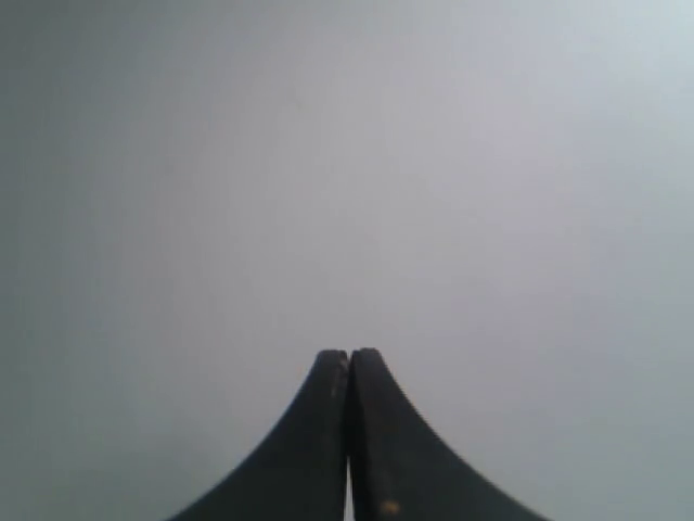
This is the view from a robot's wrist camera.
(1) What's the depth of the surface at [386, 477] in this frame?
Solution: The surface at [386, 477] sits about 2.7 in away.
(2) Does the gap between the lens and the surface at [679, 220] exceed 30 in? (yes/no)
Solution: No
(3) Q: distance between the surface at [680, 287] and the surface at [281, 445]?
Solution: Estimated: 18.7 in.
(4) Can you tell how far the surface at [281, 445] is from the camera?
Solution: Close to 3.1 in.
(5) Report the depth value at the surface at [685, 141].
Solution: It's 18.8 in away.
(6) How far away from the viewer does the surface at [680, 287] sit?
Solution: I'd estimate 17.8 in.
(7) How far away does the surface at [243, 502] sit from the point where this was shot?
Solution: The camera is 2.5 in from the surface at [243, 502].
